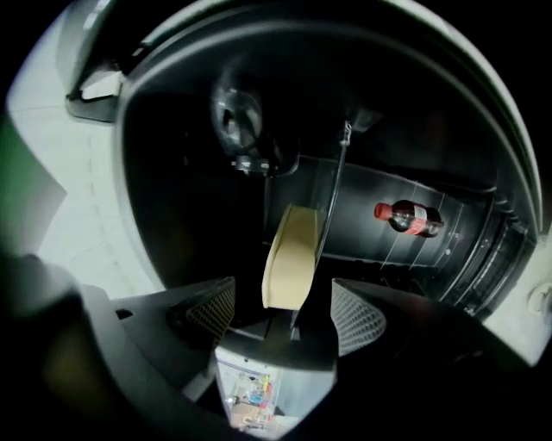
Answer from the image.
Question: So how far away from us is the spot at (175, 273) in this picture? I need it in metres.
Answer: Around 0.112 metres.

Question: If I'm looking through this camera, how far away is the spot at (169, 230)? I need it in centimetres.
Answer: Around 10.1 centimetres.

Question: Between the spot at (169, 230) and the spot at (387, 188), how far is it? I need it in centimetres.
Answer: Around 45.6 centimetres.

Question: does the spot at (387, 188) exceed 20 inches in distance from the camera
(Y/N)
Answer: N.

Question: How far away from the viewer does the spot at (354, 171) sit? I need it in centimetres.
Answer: Around 29.9 centimetres.

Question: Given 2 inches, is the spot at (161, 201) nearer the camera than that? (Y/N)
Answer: N.

